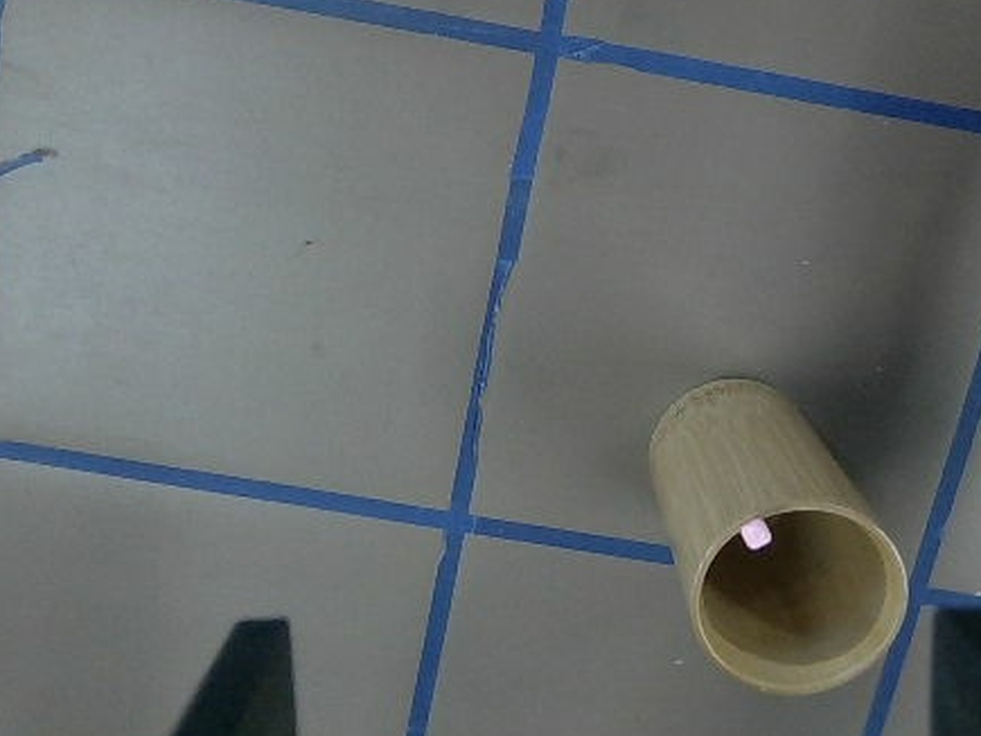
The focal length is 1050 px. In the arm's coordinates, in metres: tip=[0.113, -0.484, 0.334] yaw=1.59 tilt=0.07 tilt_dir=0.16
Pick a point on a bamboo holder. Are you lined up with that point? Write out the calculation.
Bamboo holder: at (797, 612)
Where the gripper would land: (547, 254)
Error right in the picture ≈ 0.100 m
Error up in the picture ≈ -0.143 m
Picture right, in the arm's axes = (cos(yaw), sin(yaw)) = (cos(1.59), sin(1.59)) = (-0.019, 1.000)
Picture up, in the arm's axes = (-sin(yaw), cos(yaw)) = (-1.000, -0.019)
Move = error right * picture right + error up * picture up = 0.100 * (-0.019, 1.000) + (-0.143) * (-1.000, -0.019) = (0.141, 0.103) m
New position = tip + move = (0.113, -0.484) + (0.141, 0.103) = (0.254, -0.381) m
Distance to move = sqrt(0.141^2 + 0.103^2) = 0.175 m
Lined up (within 0.02 m)? 0.175 >= 0.02, so no
